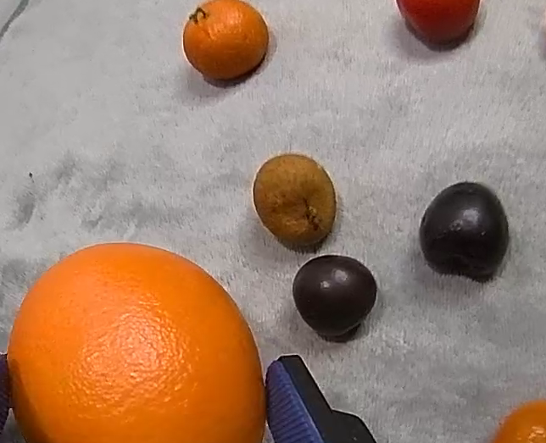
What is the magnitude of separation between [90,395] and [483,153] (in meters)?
0.139

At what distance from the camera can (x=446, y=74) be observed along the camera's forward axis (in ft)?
0.598

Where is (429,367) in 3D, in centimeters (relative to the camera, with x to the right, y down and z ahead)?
(4.7, 4.1, 14.2)

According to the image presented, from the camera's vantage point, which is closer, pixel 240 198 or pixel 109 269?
pixel 109 269

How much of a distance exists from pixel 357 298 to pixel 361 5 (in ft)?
0.437

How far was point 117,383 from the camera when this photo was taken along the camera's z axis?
10.5cm

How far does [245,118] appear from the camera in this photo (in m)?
0.212

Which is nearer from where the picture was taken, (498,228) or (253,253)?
(498,228)

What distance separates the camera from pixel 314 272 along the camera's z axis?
150 mm

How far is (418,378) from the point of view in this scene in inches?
5.59

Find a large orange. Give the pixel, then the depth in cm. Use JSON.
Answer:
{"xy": [138, 390], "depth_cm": 10.5}

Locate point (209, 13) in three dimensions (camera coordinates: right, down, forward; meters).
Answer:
(-0.023, -0.088, 0.208)

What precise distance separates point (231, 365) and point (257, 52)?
14.3 centimetres

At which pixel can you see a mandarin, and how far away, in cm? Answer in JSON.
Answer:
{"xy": [225, 36], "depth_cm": 20.6}

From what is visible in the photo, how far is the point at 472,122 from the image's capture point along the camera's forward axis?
170mm

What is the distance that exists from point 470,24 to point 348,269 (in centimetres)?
10.7

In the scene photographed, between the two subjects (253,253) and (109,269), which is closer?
(109,269)

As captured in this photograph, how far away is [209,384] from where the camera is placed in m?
0.111

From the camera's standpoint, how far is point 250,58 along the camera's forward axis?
0.214 metres
